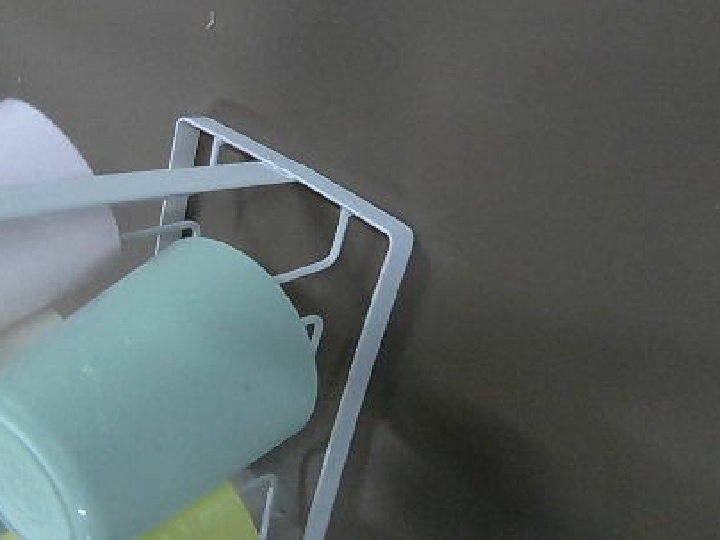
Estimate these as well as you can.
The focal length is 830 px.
- If I'm looking through this camera, how far away is the point at 337,499? Use a full sentence.
- Seen from the camera, the point at 337,499 lies at a depth of 0.382 meters.
- Next: the point at 357,314 or the point at 77,451, which is closer to the camera? Use a full sentence.
- Between the point at 357,314 and the point at 77,451, the lens is nearest to the point at 77,451.
- How far into the scene is the point at 328,230, counting from the camera? Use a full sentence.
- Measured from the camera, the point at 328,230 is 0.356 meters away.
- I'd like to know the distance between the point at 446,221 and the point at 77,451. Use a full sentence.
- Measured in 3D, the distance from the point at 446,221 to the point at 77,451 is 0.163 meters.
- Tell me the distance from the viewpoint to the point at 646,351. Use a full sentence.
- The point at 646,351 lies at roughly 0.278 meters from the camera.
